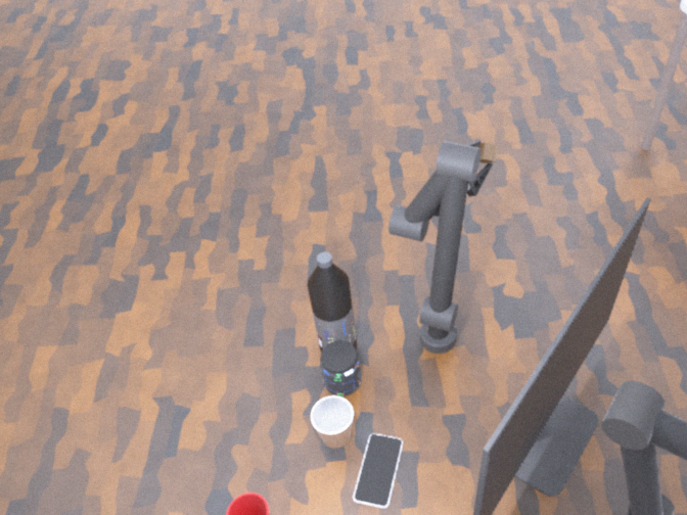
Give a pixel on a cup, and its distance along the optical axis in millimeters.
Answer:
[332,420], 1433 millimeters

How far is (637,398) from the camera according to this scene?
3.061 feet

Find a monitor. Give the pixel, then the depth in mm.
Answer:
(547,391), 1126 mm

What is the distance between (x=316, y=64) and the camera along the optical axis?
2.39 metres

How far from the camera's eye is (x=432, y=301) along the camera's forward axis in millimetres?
1451

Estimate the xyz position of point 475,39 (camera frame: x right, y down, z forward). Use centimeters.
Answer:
(48.5, -79.9, 242.6)

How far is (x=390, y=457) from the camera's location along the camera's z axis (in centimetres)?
137.0

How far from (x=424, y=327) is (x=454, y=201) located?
36.6 cm

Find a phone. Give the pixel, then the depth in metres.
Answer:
[378, 471], 1.352 metres

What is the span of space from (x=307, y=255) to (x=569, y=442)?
2.633 feet

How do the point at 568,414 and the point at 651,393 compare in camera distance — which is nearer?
the point at 651,393

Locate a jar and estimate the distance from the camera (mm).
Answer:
(340,368), 1411 mm

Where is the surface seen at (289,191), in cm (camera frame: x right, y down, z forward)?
(-15.4, -19.1, 195.2)

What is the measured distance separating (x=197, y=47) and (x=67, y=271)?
1102 millimetres

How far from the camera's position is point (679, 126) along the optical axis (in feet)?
6.58

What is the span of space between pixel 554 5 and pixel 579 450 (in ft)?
6.09

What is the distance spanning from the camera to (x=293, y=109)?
222.0cm

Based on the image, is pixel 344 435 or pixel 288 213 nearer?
pixel 344 435

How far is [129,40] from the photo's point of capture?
102.43 inches

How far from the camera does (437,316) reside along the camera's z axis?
1457 mm

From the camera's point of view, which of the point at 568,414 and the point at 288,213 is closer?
the point at 568,414
